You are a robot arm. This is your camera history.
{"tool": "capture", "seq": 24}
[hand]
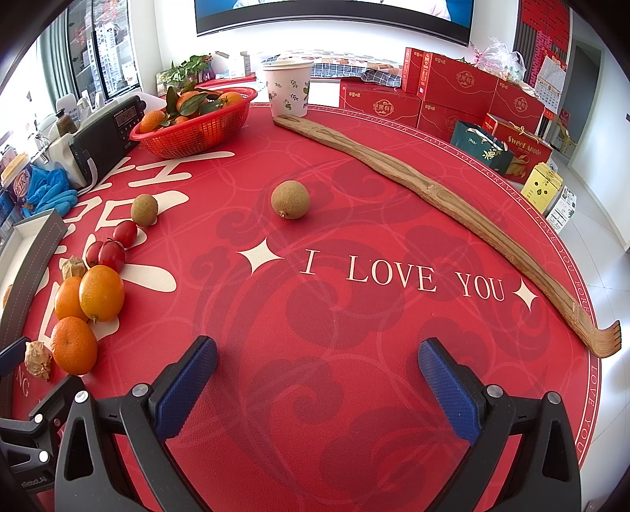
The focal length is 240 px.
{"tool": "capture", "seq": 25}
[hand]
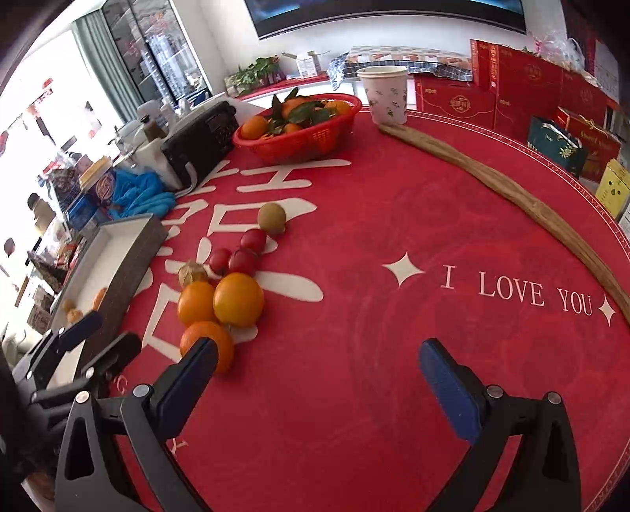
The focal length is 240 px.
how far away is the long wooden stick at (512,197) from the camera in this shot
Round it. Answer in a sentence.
It's roughly 0.16 m from the lens.
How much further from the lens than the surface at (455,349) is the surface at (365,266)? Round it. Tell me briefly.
About 0.05 m further away.
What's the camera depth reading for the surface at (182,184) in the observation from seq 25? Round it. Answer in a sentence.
The surface at (182,184) in the observation from seq 25 sits about 0.32 m away.
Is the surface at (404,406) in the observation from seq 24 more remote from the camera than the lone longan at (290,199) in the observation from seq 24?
No.
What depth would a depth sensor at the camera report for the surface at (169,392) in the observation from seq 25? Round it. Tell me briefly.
Maybe 0.06 m.
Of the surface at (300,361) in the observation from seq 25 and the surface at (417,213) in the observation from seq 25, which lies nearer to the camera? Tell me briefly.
the surface at (300,361) in the observation from seq 25
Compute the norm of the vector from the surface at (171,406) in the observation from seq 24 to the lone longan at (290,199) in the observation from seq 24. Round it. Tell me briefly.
Approximately 0.13 m.
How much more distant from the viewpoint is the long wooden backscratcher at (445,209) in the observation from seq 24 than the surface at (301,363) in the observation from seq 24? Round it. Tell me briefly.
by 0.06 m
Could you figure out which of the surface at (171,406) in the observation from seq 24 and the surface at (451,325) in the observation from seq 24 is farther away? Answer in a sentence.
The surface at (451,325) in the observation from seq 24 is further away.
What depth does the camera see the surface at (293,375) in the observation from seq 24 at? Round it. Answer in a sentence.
That's 0.11 m.
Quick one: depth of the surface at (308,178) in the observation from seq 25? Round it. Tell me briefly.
About 0.25 m from the camera.
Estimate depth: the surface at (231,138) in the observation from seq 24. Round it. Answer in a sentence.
I'd estimate 0.26 m.
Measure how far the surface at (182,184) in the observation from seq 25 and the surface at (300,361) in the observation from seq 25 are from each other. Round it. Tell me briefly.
Estimated: 0.33 m.
